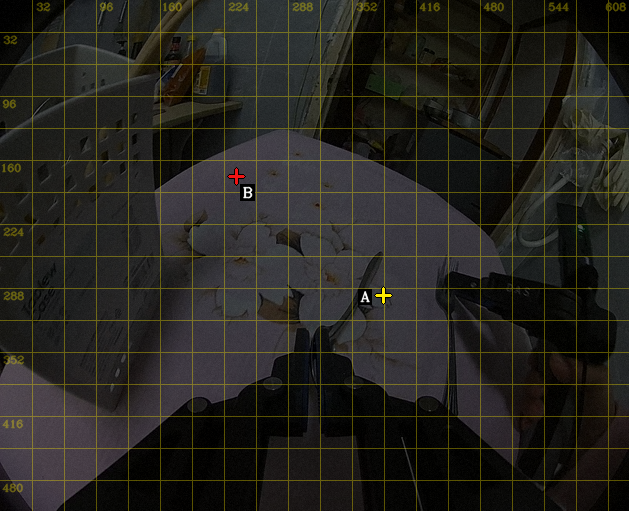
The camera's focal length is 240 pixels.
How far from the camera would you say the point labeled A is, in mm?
195 millimeters
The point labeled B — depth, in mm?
251 millimeters
